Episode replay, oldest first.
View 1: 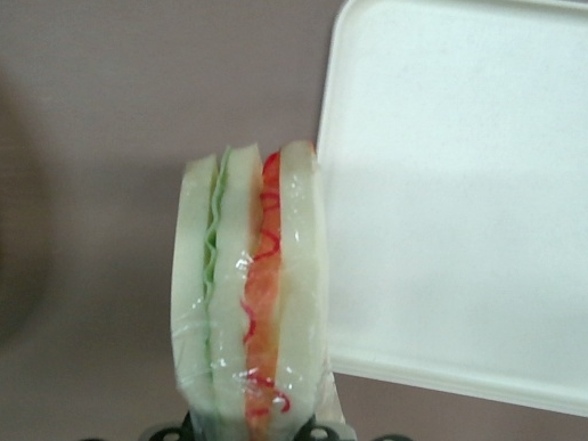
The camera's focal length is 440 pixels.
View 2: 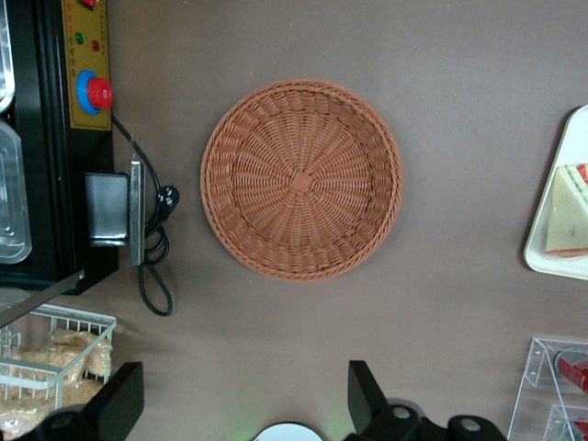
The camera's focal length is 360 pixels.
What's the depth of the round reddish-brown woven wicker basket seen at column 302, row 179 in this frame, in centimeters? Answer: Maybe 55.5cm.
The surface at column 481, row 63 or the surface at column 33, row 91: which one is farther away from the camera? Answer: The surface at column 481, row 63 is further away.
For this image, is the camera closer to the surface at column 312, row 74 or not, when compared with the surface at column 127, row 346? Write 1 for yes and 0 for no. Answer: 1
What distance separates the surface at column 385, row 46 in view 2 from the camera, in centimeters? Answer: Close to 52.2cm.
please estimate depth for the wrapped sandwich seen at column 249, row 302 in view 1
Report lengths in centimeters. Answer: Maybe 12.8cm.
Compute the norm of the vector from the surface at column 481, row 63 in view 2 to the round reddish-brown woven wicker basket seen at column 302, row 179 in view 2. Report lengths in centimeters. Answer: Close to 31.3cm.
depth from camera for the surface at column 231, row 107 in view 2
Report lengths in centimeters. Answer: Depth: 54.7cm.
